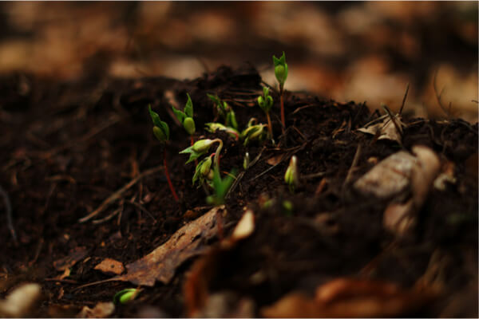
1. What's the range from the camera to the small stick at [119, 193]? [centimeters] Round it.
28 cm
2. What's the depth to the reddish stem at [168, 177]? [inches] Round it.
10 in
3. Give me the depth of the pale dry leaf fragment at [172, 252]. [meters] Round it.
0.21 m
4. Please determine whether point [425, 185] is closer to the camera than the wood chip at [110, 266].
yep
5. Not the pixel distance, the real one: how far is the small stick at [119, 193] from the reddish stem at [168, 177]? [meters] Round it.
0.05 m
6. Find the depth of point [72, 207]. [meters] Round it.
0.28 m
